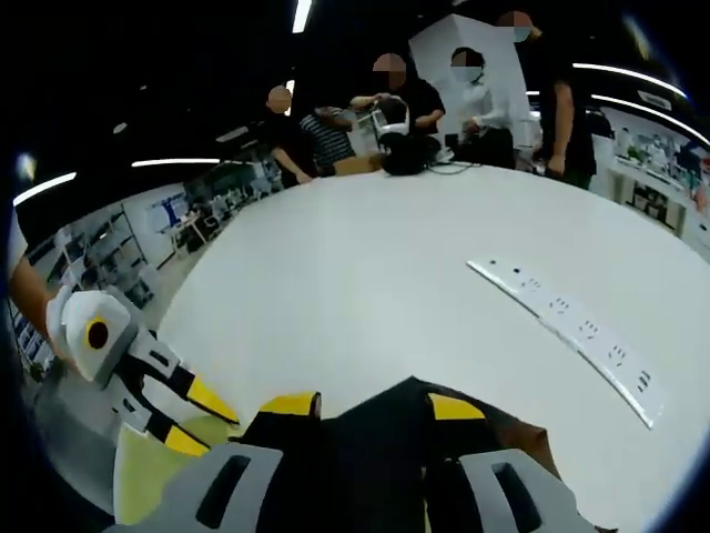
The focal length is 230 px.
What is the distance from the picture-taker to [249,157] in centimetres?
461.1

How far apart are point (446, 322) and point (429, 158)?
0.896 metres

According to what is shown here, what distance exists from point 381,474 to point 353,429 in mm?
40

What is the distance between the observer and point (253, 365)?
21.8 cm

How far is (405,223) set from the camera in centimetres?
42.7

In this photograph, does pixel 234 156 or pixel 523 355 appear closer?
pixel 523 355

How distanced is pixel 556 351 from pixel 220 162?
6512 mm

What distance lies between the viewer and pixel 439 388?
153 millimetres

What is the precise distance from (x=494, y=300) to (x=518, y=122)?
2.515 metres

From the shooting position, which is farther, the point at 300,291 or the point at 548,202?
the point at 548,202

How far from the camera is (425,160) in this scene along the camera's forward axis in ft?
2.793

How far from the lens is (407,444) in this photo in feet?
0.389

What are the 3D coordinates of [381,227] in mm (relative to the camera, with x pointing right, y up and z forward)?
(30, 109, 442)

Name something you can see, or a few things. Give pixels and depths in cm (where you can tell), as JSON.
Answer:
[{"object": "white strip", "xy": [566, 333]}, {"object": "dark garment", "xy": [377, 444], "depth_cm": 12.6}, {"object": "template", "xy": [144, 478]}]

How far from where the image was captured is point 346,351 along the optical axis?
20.9cm

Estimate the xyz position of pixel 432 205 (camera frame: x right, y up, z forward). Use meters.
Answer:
(0.147, 0.172, 0.487)

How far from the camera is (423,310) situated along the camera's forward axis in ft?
0.747

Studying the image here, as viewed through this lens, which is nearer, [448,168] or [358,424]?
[358,424]
